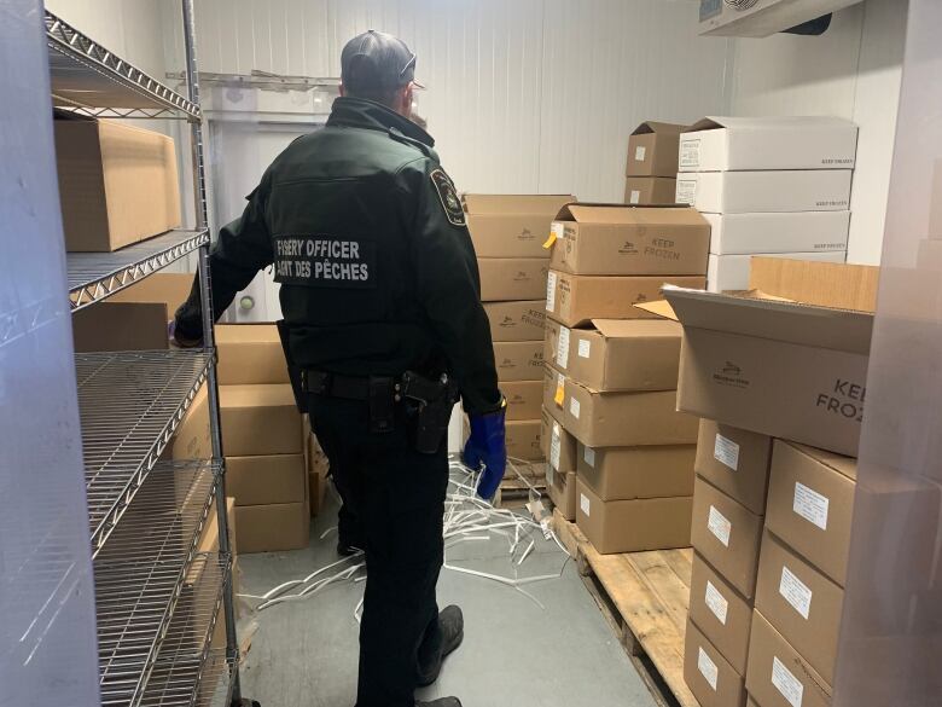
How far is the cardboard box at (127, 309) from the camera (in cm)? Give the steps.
Edges: (75, 351), (192, 275)
True size ≈ 36.5 cm
Apparent size = √((192 - 75)² + (351 - 275)²) = 140 px
Focal length ≈ 720 px
Depth = focal length × true size / apparent size = 720 × 36.5 / 140 = 187.7 cm
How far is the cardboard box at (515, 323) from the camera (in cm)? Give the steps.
Edges: (489, 320), (546, 318)
True size ≈ 28.6 cm
Apparent size = √((546 - 489)² + (320 - 318)²) = 57 px
Depth = focal length × true size / apparent size = 720 × 28.6 / 57 = 361.3 cm
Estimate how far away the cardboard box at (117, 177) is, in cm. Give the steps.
Edges: (109, 120), (109, 252)
True size ≈ 23.5 cm
Apparent size = 252 - 120 = 132 px
Depth = focal length × true size / apparent size = 720 × 23.5 / 132 = 128.2 cm
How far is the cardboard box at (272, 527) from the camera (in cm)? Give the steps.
Edges: (234, 530), (310, 525)
True size ≈ 30.9 cm
Apparent size = √((310 - 234)² + (530 - 525)²) = 76 px
Depth = focal length × true size / apparent size = 720 × 30.9 / 76 = 292.7 cm
